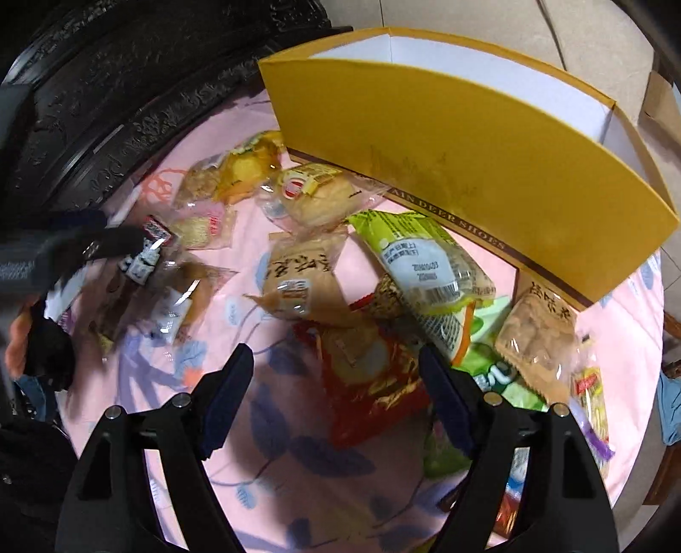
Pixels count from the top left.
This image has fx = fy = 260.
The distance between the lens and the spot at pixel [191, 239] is 21.6 centimeters.
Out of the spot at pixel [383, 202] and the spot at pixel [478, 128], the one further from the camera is the spot at pixel [383, 202].
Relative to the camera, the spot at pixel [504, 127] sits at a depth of 9.6 centimeters.
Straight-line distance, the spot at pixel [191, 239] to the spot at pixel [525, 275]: 28.3 centimeters.
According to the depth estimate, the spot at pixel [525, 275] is 15.7 centimeters from the camera.
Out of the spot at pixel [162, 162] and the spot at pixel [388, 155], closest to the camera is the spot at pixel [388, 155].
